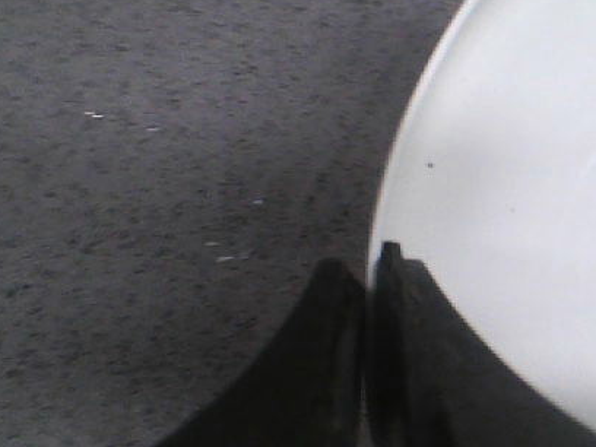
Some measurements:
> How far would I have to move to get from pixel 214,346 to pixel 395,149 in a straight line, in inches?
About 6 inches
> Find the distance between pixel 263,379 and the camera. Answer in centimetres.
About 8 centimetres
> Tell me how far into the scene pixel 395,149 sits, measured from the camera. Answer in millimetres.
About 152 millimetres
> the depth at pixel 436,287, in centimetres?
About 11 centimetres
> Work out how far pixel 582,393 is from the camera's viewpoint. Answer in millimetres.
About 169 millimetres
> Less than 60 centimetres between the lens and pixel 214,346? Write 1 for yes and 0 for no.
1
